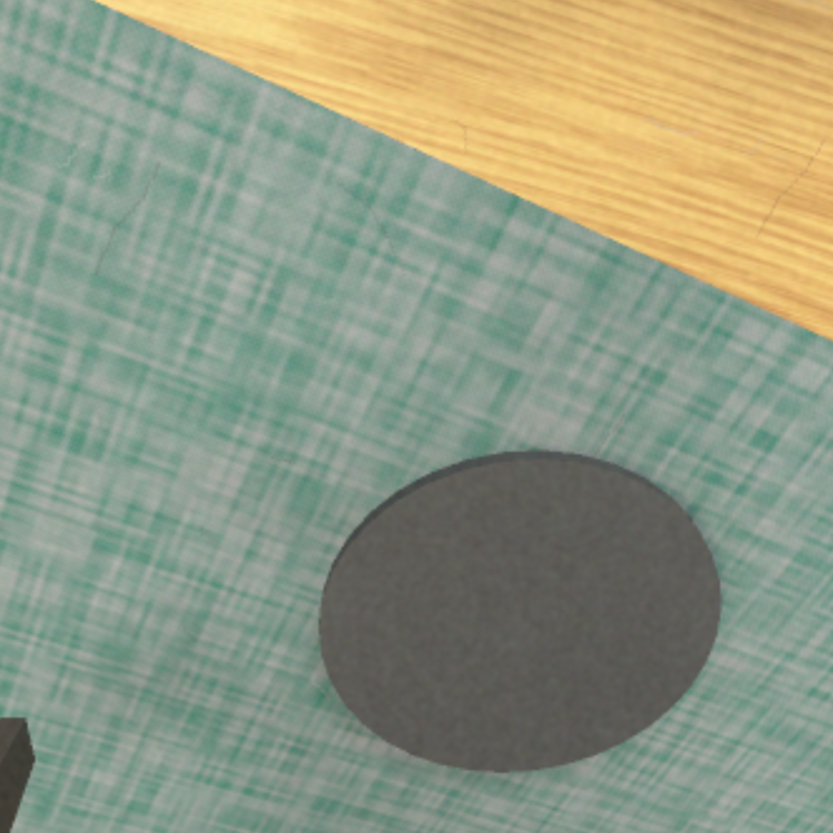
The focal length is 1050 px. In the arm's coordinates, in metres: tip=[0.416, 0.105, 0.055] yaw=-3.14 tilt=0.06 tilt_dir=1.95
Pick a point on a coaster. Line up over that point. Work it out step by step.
Coaster: pixel (518, 610)
Spot straight below the gripper: (424, 243)
Gap right in the image ≈ 0.023 m
Gap up in the image ≈ -0.090 m
Image right, in the arm's axes = (cos(yaw), sin(yaw)) = (cos(-3.14), sin(-3.14)) = (-1.000, -0.002)
Image up, in the arm's axes = (-sin(yaw), cos(yaw)) = (0.002, -1.000)
Move = gap right × image right + gap up × image up = 0.023 × (-1.000, -0.002) + (-0.090) × (0.002, -1.000) = (-0.023, 0.090) m
Target = tip + move = (0.416, 0.105) + (-0.023, 0.090) = (0.393, 0.195) m
Distance to move = √((-0.023)² + 0.090²) = 0.093 m
Lined up already (within 0.02 m)? 0.093 ≥ 0.02, so no
